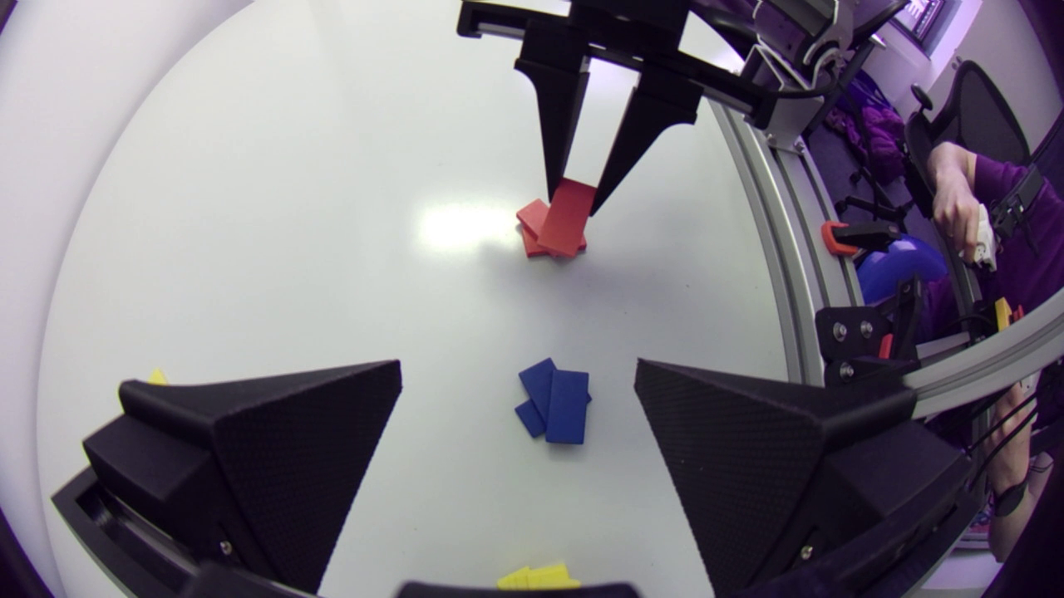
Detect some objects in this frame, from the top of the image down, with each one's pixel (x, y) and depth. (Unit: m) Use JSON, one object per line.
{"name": "blue block", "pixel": [536, 379], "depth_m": 0.212}
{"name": "blue block", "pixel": [527, 411], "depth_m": 0.210}
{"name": "blue block", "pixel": [565, 422], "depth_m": 0.196}
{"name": "yellow block", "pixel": [548, 577], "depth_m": 0.149}
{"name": "yellow block", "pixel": [517, 580], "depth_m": 0.157}

